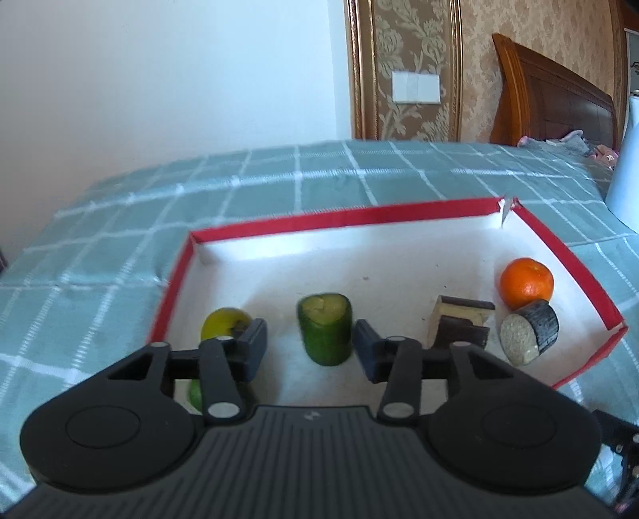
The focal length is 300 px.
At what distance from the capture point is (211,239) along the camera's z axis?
246 mm

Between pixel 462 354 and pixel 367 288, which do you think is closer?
pixel 462 354

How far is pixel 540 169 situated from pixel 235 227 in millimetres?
561

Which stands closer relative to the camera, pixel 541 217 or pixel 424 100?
pixel 541 217

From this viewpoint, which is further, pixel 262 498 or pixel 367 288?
pixel 367 288

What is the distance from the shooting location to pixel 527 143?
781 millimetres

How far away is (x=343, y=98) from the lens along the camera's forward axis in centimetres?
71.7

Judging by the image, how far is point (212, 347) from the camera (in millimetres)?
93

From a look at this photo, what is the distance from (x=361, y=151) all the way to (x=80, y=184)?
754mm

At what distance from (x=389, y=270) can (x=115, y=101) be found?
2.534ft

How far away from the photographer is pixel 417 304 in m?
0.201

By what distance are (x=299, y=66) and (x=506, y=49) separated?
766mm

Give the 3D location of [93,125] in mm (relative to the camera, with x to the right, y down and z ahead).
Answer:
(-577, -336, 575)

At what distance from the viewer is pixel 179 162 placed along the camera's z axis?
54.0 cm

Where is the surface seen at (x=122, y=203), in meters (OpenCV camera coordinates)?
(-0.301, -0.078, 0.399)

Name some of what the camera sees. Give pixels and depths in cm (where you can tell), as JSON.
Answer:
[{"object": "green cucumber chunk", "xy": [326, 329], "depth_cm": 15.4}, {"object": "red tray", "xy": [559, 255], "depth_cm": 19.4}, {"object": "dark-rinded block", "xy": [459, 325], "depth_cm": 14.8}, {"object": "yellow-green lime", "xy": [224, 321]}, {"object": "orange mandarin", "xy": [527, 281], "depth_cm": 16.8}]

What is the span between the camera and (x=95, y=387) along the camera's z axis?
0.186 ft

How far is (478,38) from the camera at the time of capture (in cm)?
72.3
